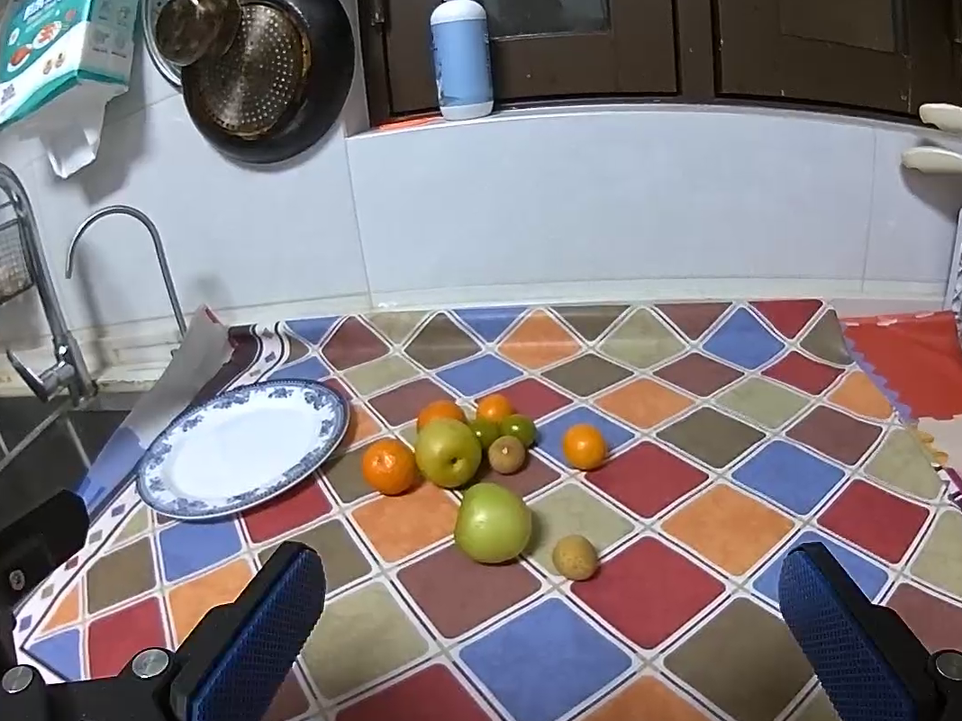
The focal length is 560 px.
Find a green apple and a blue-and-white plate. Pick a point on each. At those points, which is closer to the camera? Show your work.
Green apple: at (495, 522), depth ≈ 31.9 cm
Blue-and-white plate: at (240, 449), depth ≈ 45.6 cm
Comparison: 31.9 < 45.6
Closer: green apple
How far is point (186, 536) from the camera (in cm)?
35.5
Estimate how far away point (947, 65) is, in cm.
49.9
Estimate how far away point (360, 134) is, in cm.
55.1
